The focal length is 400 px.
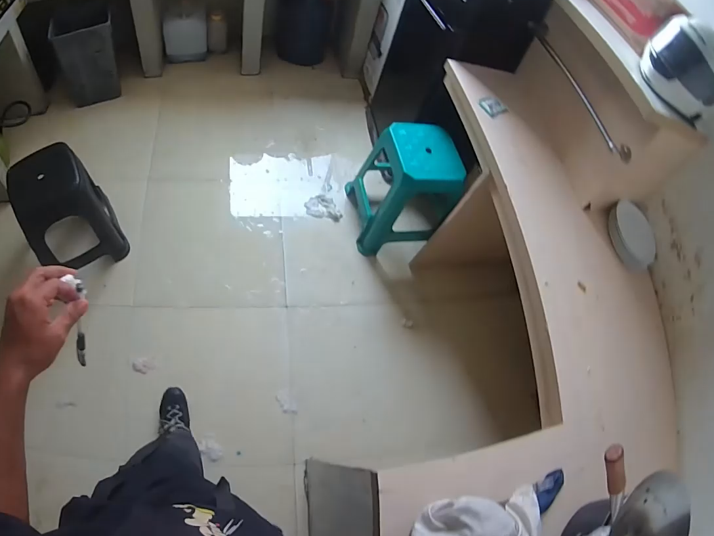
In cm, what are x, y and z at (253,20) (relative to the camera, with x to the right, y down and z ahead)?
(-45.8, -123.9, 169.7)

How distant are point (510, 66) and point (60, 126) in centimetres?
215.9

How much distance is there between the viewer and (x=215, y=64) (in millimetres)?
2076

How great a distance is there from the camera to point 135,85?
1756 mm

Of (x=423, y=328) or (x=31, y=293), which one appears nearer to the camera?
(x=31, y=293)

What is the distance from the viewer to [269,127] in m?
1.885

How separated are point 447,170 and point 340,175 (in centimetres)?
62.8

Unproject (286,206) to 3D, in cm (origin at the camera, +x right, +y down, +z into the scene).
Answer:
(-30.5, -26.7, 172.6)

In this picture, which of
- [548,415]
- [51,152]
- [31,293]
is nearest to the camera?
[31,293]

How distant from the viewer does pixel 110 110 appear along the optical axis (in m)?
1.699

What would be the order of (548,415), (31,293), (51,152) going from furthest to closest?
1. (51,152)
2. (548,415)
3. (31,293)

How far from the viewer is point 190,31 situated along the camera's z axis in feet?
6.029

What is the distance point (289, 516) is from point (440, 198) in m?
1.329

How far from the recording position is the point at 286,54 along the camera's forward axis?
6.812 feet

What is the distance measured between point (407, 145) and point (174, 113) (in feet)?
3.978

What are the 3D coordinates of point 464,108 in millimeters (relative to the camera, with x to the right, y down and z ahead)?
(377, -507, 1225)

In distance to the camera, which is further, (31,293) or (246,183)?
(246,183)

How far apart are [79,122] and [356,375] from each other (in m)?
1.839

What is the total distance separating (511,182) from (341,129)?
1170 millimetres

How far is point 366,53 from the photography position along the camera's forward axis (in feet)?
6.533

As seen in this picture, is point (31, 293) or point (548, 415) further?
point (548, 415)

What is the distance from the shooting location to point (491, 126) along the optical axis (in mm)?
1160

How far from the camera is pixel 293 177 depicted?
1.799 m
